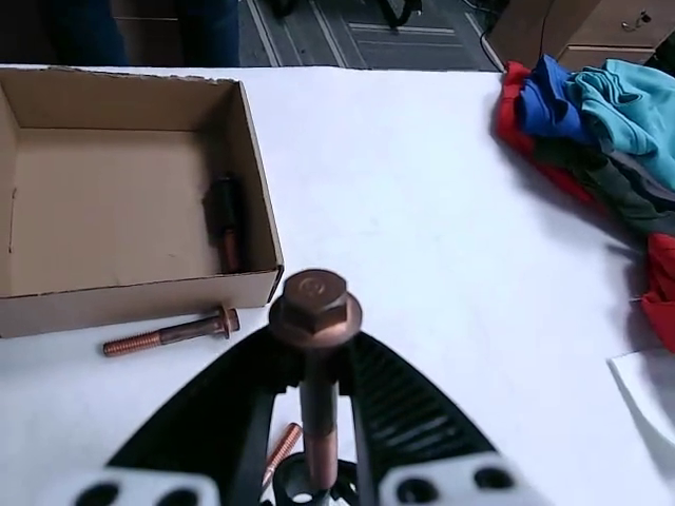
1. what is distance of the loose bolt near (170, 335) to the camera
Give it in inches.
The camera is 11 inches from the loose bolt near (170, 335).
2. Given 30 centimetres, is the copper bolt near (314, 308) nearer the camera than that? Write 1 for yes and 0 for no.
1
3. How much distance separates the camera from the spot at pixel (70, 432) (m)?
Somewhere near 0.25 metres.
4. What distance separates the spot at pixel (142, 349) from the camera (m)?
0.28 metres or so.
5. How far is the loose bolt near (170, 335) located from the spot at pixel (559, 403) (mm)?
About 270 millimetres, straight-line.
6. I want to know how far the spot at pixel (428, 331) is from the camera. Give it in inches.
The depth is 13 inches.
